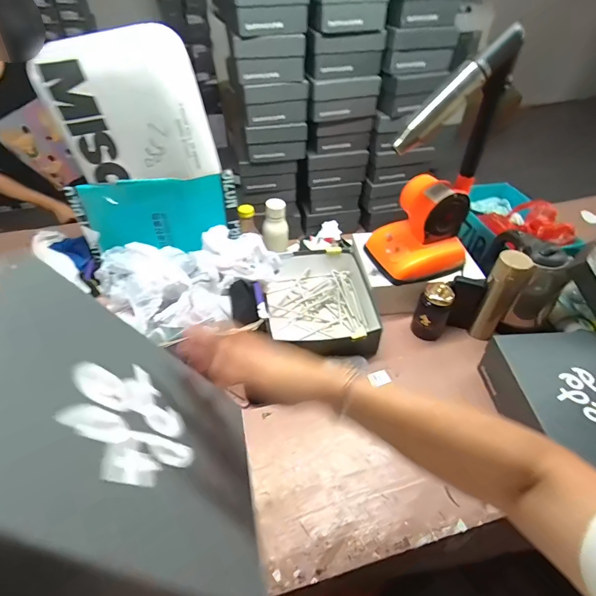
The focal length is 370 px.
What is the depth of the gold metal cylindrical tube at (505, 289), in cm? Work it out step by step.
Endpoints: (522, 252), (478, 339)
Real span ≈ 22.9 cm
Span in the image = sqrt((522 - 478)^2 + (339 - 252)^2) = 97 px
Depth = focal length * real span / span in the image = 370 * 22.9 / 97 = 87.4 cm
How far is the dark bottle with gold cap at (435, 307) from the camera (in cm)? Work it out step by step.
Endpoints: (442, 281), (423, 340)
Real span ≈ 14.8 cm
Span in the image = sqrt((442 - 423)^2 + (340 - 281)^2) = 62 px
Depth = focal length * real span / span in the image = 370 * 14.8 / 62 = 88.3 cm
